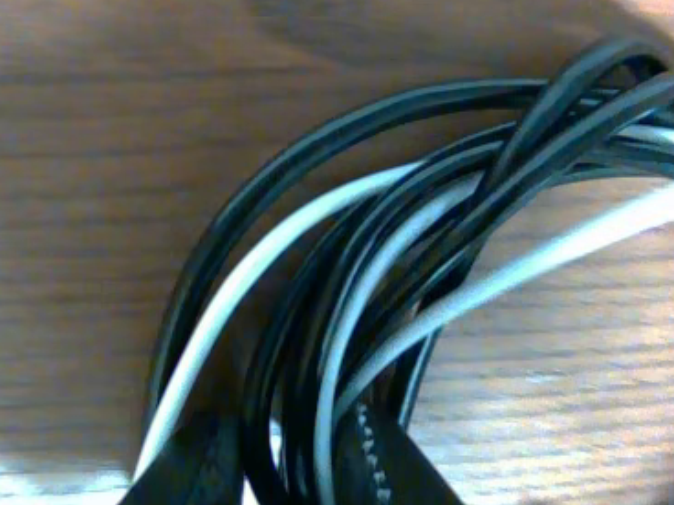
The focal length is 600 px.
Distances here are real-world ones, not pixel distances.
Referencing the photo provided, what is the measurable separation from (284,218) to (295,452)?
3.6 cm

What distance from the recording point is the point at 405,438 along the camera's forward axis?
0.08 m

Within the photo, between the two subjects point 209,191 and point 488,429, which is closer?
point 209,191

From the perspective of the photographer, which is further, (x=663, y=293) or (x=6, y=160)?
(x=663, y=293)

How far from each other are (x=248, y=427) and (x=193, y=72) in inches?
2.12

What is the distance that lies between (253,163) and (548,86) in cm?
4.5

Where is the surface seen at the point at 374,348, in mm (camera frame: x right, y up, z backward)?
(5, -15, -93)

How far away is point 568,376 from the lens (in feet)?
0.35

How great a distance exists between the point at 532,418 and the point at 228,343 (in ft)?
0.18

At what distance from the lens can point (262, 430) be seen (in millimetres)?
92

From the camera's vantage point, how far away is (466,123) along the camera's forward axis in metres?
0.09

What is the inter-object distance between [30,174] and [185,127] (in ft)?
0.08

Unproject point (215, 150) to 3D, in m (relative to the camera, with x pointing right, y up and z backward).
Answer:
(-0.018, 0.015, -0.086)

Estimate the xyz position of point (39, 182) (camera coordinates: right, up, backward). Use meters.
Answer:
(-0.043, 0.010, -0.082)

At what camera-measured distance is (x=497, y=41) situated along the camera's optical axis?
0.09 meters

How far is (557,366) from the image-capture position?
0.11 meters

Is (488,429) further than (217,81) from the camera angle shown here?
Yes

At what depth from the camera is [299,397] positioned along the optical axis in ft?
0.30

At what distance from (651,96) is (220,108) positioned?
63mm

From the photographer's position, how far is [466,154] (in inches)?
3.53

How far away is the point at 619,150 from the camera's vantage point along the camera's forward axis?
0.09m
